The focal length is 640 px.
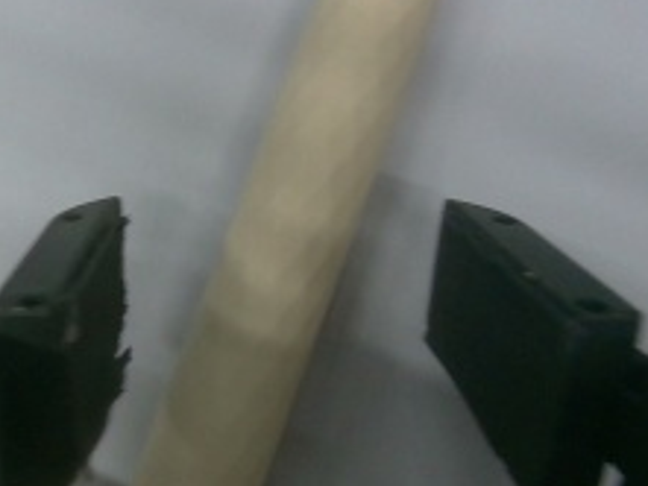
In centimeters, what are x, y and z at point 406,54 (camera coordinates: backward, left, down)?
(-12.3, -1.5, -3.6)

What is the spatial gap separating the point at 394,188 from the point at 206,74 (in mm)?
47

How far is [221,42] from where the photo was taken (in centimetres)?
13.9

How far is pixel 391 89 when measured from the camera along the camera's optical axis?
0.399 ft

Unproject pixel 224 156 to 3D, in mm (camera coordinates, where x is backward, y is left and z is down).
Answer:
(-133, 21, -18)

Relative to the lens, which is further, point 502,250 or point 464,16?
point 464,16

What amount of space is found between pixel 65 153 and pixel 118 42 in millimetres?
29

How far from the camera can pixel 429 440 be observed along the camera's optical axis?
127mm

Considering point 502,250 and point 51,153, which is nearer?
point 502,250

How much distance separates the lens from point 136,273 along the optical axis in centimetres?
12.5

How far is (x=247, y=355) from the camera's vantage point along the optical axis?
111 millimetres

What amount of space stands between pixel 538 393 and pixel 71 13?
123 mm

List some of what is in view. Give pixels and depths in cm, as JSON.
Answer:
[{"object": "cream handle", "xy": [300, 262], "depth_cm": 11.3}]

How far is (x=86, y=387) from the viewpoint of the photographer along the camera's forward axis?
2.81 inches

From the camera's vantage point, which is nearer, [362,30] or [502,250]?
[502,250]

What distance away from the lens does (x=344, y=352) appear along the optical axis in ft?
0.422

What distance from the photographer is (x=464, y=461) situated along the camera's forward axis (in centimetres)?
12.7

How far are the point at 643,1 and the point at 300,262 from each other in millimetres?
102
